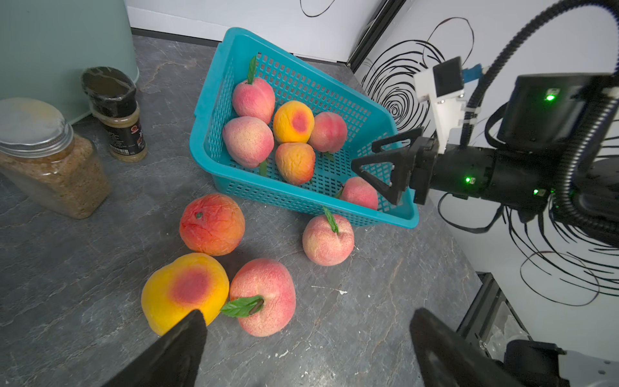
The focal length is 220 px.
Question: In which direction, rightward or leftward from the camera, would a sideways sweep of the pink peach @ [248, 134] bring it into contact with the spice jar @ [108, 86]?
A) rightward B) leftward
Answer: B

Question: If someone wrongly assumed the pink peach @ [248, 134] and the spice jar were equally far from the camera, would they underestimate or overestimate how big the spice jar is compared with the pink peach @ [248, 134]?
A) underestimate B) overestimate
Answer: B

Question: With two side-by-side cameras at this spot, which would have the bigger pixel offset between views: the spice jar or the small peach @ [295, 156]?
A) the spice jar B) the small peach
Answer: A

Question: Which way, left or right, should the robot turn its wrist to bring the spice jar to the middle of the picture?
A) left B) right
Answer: A

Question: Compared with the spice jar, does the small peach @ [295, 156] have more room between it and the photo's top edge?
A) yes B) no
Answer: A

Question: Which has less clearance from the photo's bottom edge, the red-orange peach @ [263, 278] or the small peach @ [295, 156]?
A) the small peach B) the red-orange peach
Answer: B

